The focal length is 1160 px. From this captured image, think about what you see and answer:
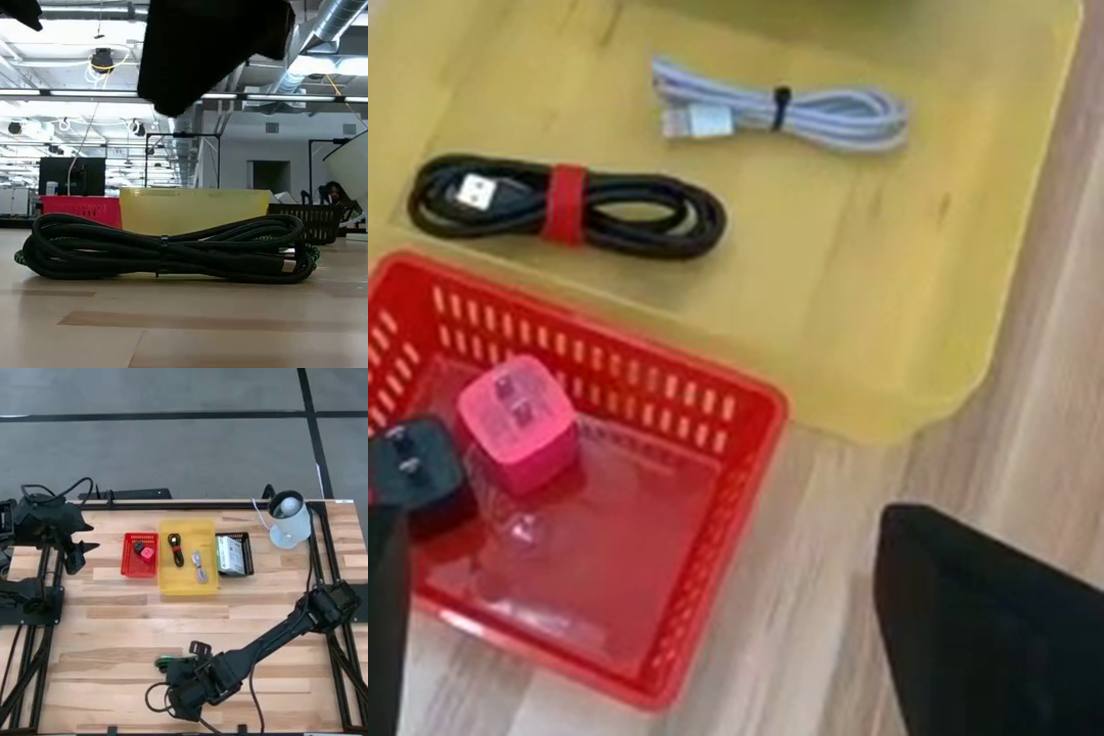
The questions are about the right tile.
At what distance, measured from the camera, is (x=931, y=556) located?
99mm

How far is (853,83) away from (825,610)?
0.750 feet

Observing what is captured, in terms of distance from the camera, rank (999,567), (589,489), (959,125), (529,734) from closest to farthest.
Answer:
(999,567), (529,734), (589,489), (959,125)

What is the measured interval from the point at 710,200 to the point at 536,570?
160 millimetres

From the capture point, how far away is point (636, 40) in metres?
0.516

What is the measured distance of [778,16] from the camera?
0.513 meters

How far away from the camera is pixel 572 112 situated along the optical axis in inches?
19.60

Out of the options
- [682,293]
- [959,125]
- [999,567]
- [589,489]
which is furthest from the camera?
[959,125]

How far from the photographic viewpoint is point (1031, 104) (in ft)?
1.576

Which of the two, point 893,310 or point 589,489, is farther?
point 893,310

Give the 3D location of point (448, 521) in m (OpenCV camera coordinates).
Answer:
(-0.103, 0.055, 0.401)

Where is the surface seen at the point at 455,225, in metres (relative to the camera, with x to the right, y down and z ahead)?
(-0.114, -0.058, 0.454)

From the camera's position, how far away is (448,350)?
16.96 inches

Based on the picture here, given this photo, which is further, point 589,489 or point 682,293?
point 682,293

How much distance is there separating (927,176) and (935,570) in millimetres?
416

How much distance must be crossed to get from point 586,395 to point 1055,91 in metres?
0.208

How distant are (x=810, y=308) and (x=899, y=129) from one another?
0.088 metres

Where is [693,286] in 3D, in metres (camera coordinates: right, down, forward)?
(-0.019, -0.033, 0.468)

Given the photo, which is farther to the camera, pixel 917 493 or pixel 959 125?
pixel 959 125

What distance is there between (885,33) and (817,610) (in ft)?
0.803

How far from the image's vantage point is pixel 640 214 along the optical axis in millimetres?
471

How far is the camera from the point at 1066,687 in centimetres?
8.0

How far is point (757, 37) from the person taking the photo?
52.0 centimetres
